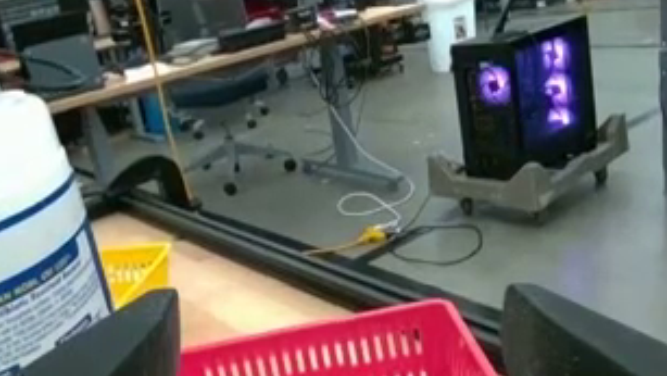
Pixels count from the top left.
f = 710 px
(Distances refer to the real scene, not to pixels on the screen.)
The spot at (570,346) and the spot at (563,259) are 6.9 ft apart.
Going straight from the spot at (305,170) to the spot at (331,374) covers 9.5 ft.
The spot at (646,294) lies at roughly 6.1 ft from the camera.
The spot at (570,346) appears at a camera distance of 0.3 ft.
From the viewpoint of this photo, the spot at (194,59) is 7.4 ft away.
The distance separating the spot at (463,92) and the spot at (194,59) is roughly 3.0 ft.
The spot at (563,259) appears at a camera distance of 6.9 ft.
